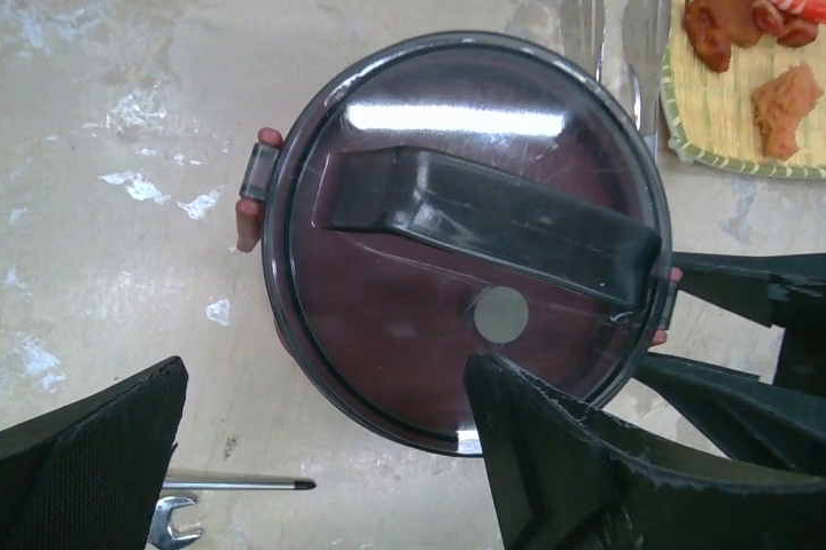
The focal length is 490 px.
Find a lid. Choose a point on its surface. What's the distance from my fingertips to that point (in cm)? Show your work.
Where the fingertips would meet: pixel (335, 360), depth ≈ 14.8 cm
Lid: pixel (467, 240), depth ≈ 14.6 cm
Forward = object depth - fingertip depth = 14.6 - 14.8 = -0.2 cm
Right of the fingertips ≈ 3.9 cm
Down from the fingertips ≈ -3.6 cm
Total distance = √(forward² + right² + down²) = √((-0.2)² + 3.9² + (-3.6)²) = 5.3 cm
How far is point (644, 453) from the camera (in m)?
0.07
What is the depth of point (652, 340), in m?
0.17
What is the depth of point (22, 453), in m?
0.07
